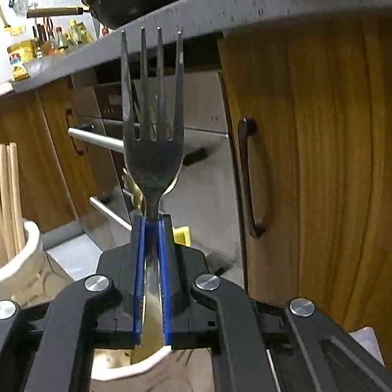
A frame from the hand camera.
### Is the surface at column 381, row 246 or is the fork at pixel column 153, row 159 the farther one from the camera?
the surface at column 381, row 246

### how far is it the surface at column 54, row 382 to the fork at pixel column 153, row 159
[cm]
about 9.5 centimetres

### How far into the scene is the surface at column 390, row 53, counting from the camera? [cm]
about 17.1 centimetres

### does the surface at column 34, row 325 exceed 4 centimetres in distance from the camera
yep

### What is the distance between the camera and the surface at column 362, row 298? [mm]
about 286 millimetres

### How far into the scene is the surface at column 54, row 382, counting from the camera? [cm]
about 4.7 centimetres

